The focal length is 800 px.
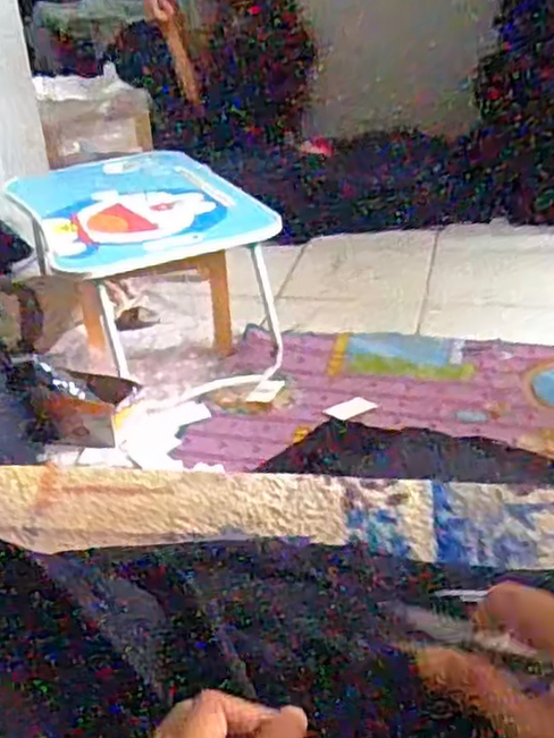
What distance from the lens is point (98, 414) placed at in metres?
1.222

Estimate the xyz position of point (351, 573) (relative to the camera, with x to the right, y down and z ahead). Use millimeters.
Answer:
(44, 121, 467)

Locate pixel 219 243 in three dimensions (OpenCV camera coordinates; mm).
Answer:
(-93, -195, 1286)

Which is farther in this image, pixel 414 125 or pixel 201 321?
pixel 414 125

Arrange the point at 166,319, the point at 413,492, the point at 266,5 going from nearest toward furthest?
the point at 413,492 < the point at 166,319 < the point at 266,5

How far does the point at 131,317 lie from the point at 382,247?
0.606 metres

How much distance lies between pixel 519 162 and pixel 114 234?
1.088 meters

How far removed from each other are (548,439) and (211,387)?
21.11 inches

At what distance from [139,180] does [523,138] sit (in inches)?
36.80

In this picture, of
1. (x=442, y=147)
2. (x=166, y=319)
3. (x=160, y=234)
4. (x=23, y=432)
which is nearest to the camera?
(x=23, y=432)

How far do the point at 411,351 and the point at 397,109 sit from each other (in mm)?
948

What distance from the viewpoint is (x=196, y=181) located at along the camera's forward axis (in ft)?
4.931

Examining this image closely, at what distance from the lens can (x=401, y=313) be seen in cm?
164.7

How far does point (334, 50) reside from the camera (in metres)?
2.211

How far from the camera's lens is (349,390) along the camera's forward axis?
1.350 meters

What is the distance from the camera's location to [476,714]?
1.181ft

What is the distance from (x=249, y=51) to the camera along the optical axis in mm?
2380

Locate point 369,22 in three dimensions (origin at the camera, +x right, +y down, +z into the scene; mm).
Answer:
(215, -828, 2068)

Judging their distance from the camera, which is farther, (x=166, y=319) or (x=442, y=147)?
(x=442, y=147)

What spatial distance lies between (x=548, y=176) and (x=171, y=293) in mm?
912

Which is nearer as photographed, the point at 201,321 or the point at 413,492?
the point at 413,492

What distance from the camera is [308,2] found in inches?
85.65

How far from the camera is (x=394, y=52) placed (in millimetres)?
2076
